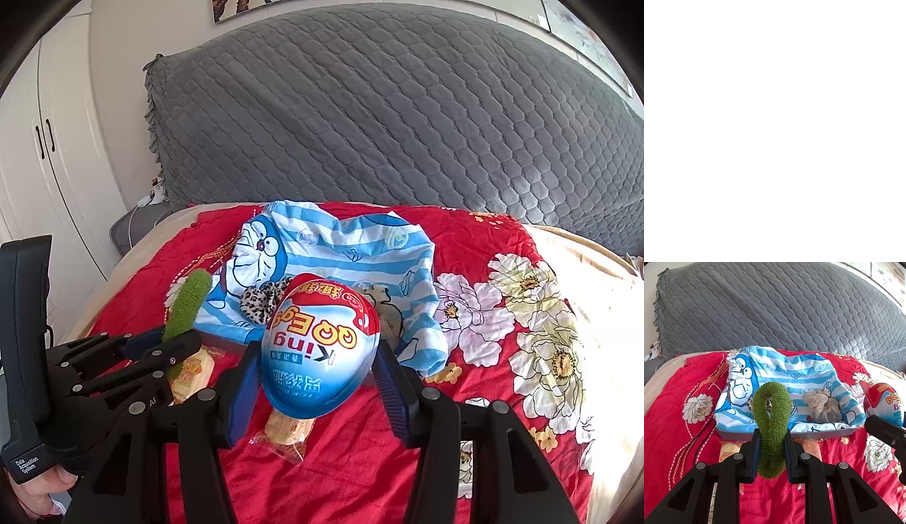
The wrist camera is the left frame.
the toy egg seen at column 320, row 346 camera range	0.089 metres.
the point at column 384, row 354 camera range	0.098 metres.
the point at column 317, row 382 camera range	0.088 metres.
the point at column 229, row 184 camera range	0.671 metres.
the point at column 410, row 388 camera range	0.076 metres.
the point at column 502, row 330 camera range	0.249 metres.
